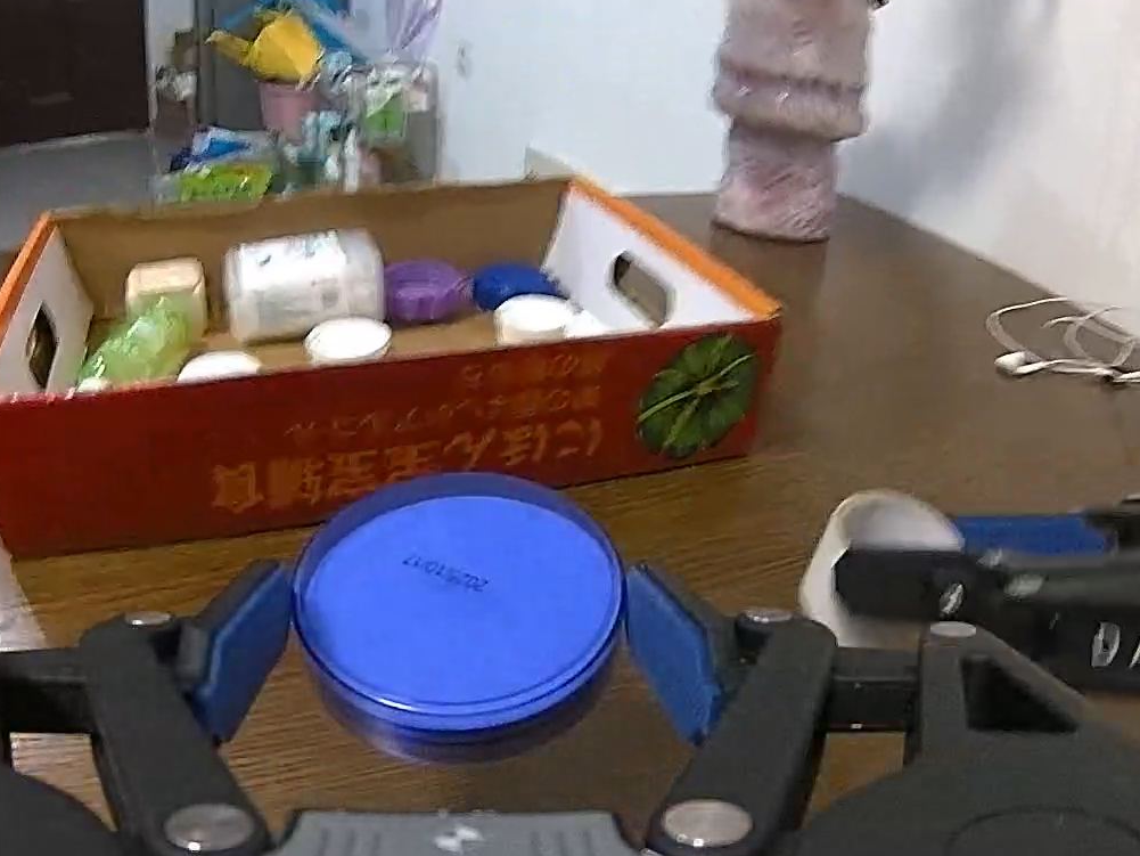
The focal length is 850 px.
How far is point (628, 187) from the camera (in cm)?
134.1
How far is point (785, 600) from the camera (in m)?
0.292
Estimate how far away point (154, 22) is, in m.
4.170
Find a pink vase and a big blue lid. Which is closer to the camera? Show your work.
Pink vase: pixel (797, 22), depth ~ 58.6 cm
Big blue lid: pixel (462, 603), depth ~ 14.3 cm
Depths: 14.3 < 58.6
Closer to the camera: big blue lid
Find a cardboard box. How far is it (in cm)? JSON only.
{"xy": [153, 464], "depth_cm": 28.8}
